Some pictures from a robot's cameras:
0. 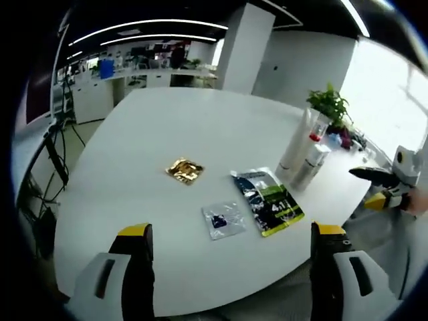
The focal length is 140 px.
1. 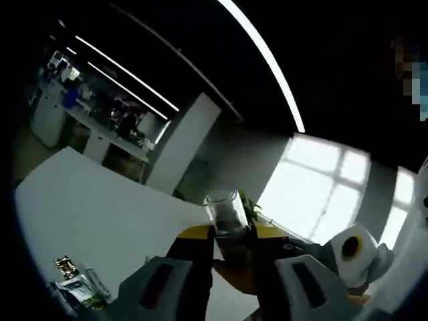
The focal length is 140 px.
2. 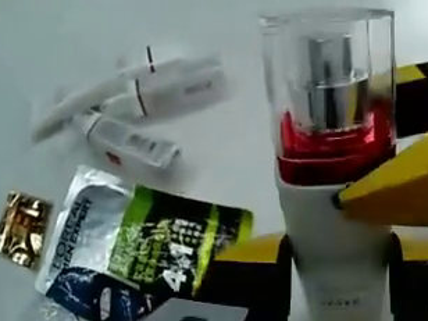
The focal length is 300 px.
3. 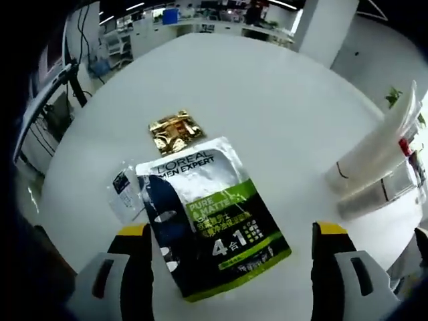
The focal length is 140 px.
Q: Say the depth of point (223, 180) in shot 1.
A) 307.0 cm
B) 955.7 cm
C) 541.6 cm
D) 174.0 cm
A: A
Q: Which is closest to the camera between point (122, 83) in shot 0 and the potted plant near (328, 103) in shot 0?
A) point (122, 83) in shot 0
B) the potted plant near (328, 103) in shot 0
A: B
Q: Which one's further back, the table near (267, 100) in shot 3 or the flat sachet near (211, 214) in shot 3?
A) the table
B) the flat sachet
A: A
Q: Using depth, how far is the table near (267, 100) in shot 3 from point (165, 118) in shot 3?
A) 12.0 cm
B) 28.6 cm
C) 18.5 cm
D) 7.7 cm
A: C
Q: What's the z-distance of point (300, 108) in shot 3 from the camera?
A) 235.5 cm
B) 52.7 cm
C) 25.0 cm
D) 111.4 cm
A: C
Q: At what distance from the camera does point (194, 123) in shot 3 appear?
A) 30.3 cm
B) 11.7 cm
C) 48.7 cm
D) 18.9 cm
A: D
